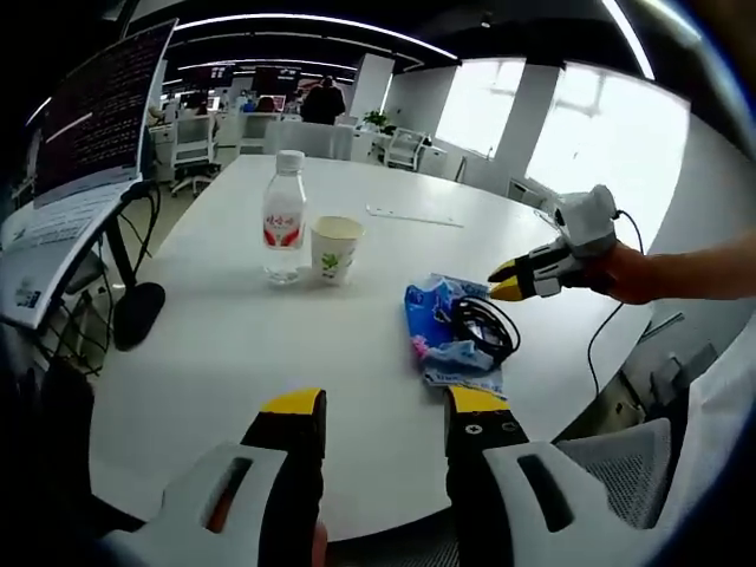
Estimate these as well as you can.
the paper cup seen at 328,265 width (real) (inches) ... 2.3
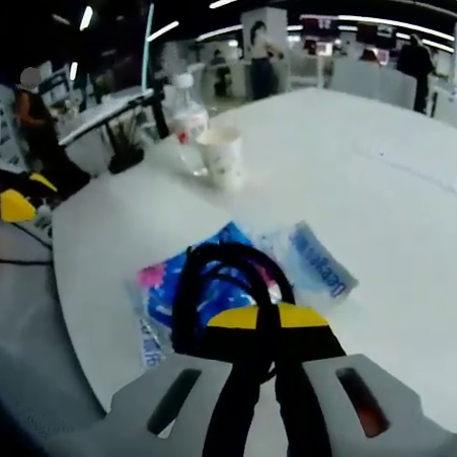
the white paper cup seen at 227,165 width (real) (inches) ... 2.2
